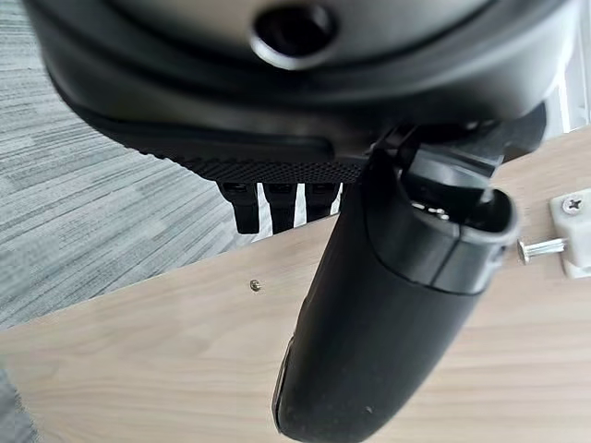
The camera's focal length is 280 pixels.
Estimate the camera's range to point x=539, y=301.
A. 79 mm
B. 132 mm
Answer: B.
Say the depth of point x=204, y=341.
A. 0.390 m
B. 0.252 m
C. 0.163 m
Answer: B.
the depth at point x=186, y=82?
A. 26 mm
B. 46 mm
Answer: B.
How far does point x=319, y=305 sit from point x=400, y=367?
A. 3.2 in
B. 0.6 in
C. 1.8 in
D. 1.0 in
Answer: D.
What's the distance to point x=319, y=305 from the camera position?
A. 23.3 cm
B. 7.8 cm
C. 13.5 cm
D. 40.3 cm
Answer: B.
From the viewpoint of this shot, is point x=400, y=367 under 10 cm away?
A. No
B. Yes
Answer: B.
